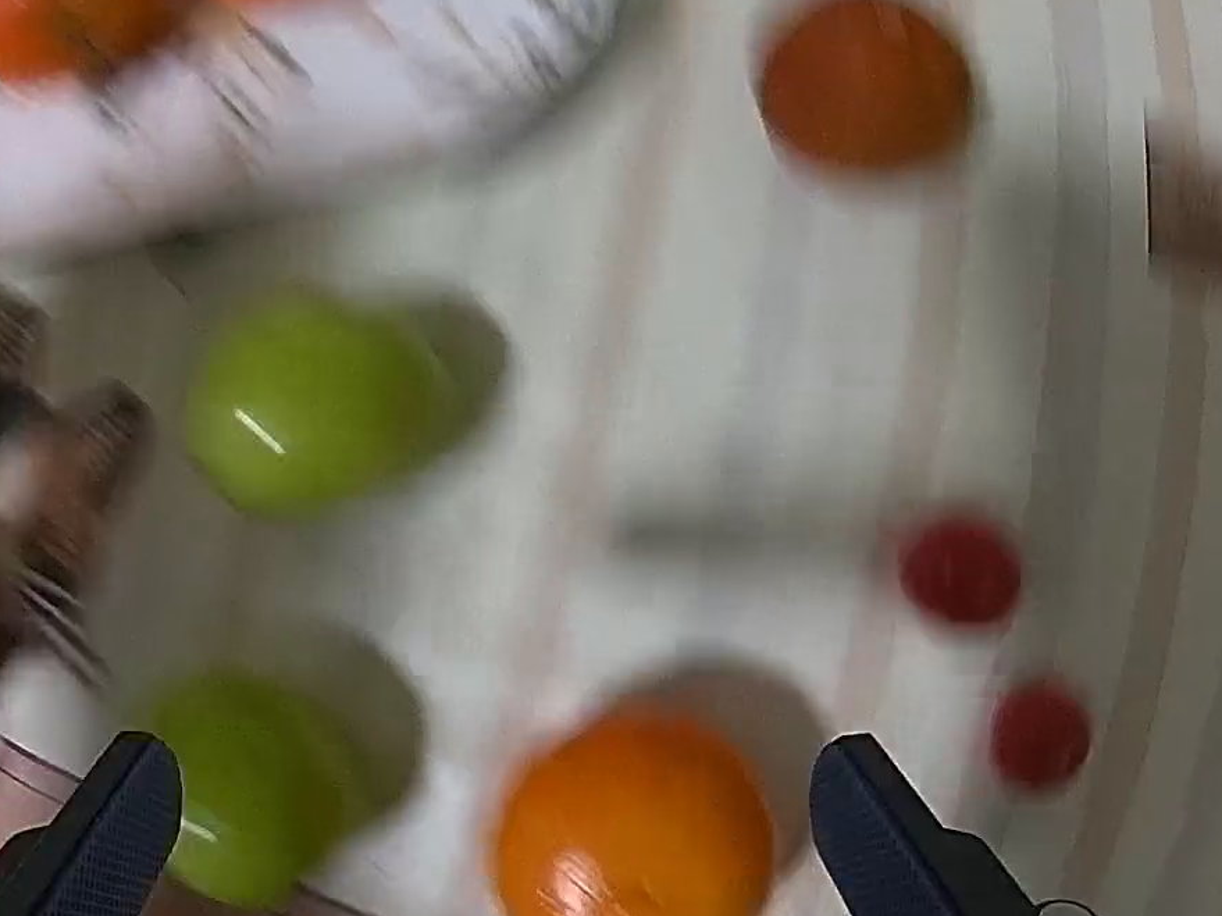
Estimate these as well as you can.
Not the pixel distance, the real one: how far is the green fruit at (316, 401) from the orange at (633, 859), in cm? ~12.1cm.
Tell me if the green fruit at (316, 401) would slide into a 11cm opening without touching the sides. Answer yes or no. Yes.
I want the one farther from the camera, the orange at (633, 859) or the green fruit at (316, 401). The green fruit.
